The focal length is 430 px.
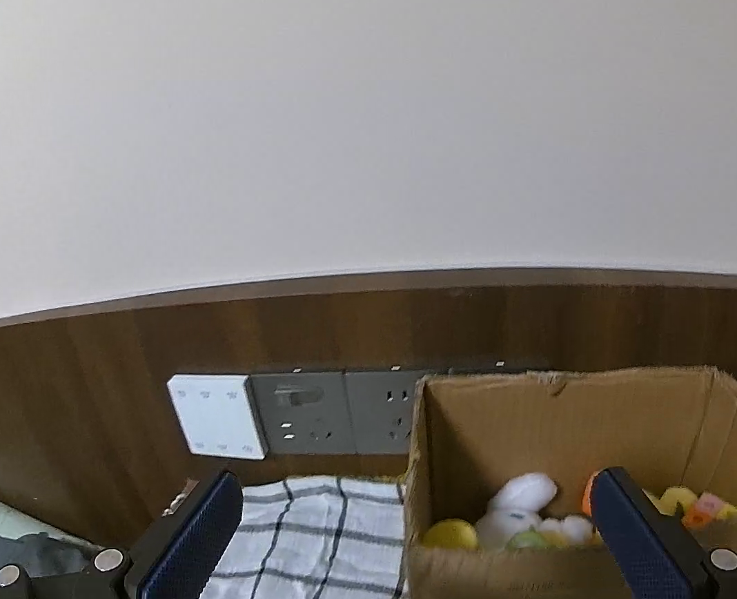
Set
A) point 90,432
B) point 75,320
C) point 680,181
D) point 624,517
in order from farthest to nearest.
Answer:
point 90,432
point 75,320
point 680,181
point 624,517

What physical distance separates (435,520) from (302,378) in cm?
16.1

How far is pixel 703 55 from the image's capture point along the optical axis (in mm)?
241

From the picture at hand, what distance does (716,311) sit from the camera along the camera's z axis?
0.272 meters

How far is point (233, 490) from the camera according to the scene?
9.8cm

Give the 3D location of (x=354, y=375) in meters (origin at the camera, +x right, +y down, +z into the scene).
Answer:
(-0.012, 0.061, 0.339)

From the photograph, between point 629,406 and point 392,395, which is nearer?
point 629,406

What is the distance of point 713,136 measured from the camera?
264mm

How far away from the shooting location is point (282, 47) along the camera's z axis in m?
0.306

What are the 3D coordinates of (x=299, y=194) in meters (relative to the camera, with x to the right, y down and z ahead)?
(-0.058, -0.088, 0.345)

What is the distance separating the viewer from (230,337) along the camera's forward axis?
0.352 metres

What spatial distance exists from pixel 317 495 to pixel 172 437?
17.4cm

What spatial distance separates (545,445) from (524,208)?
185mm

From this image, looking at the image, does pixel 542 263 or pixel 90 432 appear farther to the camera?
pixel 90 432

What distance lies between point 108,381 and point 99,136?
25.9 centimetres

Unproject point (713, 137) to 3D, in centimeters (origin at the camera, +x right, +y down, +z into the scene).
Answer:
(29.6, -15.8, 26.4)

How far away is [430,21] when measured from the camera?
28.2 centimetres

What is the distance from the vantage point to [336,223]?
1.142ft

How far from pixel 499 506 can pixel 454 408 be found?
8.3 centimetres

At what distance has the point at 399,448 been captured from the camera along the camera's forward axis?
0.356m

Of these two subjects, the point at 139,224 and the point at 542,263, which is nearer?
the point at 542,263

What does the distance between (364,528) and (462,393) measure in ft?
0.508

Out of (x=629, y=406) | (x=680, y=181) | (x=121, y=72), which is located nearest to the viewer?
(x=629, y=406)
